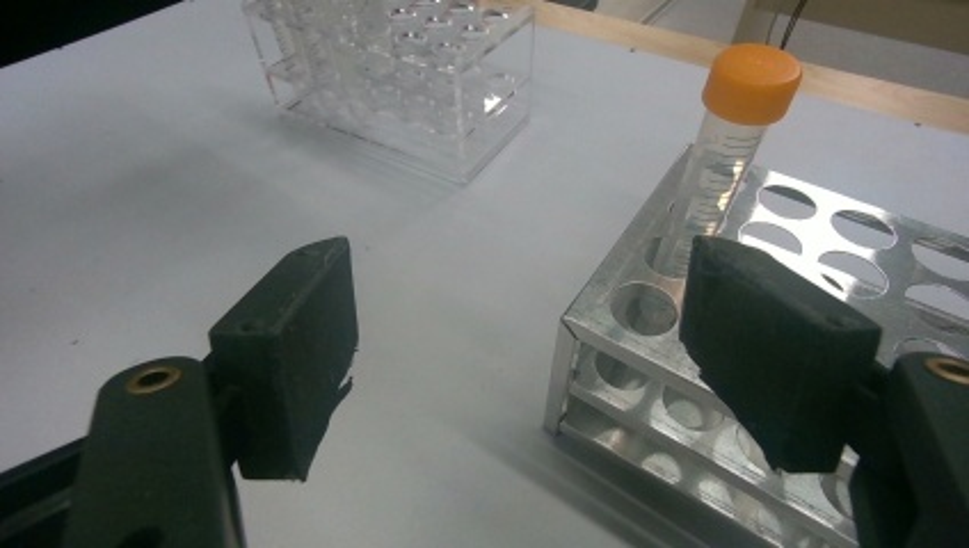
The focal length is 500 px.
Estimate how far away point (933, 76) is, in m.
1.73
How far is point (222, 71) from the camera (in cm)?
38.3
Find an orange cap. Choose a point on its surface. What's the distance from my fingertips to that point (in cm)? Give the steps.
Where the fingertips would meet: at (523, 302), depth ~ 11.2 cm
Orange cap: at (755, 71), depth ~ 11.9 cm
Forward = object depth - fingertip depth = 11.9 - 11.2 = 0.7 cm
Right of the fingertips ~ 5.7 cm
Down from the fingertips ~ -5.5 cm
Total distance = sqrt(forward**2 + right**2 + down**2) = sqrt(0.7**2 + 5.7**2 + (-5.5)**2) = 8.0 cm
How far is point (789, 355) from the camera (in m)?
0.07
